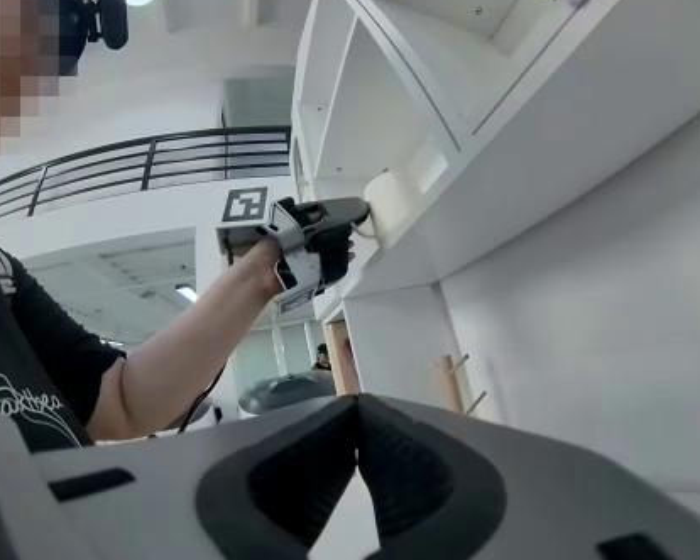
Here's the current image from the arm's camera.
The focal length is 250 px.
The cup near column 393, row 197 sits 317 millimeters from the camera.
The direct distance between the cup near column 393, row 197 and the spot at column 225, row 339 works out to 265 millimeters.
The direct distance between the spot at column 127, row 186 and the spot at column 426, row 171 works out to 2951 millimeters.
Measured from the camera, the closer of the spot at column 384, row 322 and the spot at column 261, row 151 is the spot at column 384, row 322.
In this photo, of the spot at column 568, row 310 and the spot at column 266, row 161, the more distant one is the spot at column 266, row 161.
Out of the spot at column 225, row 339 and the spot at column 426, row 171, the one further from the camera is the spot at column 426, row 171.
